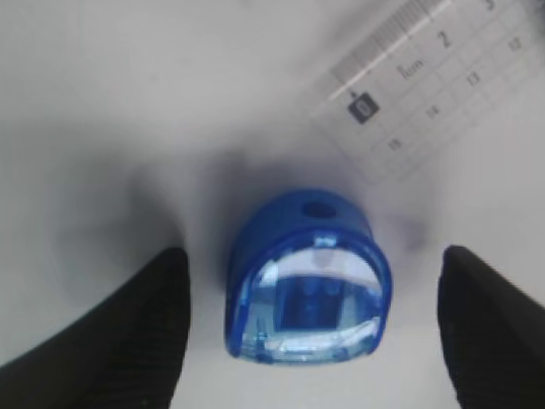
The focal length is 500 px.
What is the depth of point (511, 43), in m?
0.104
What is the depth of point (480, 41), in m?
0.104
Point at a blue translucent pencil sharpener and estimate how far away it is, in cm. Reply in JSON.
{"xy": [309, 284], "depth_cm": 10.5}
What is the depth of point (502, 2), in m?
0.101
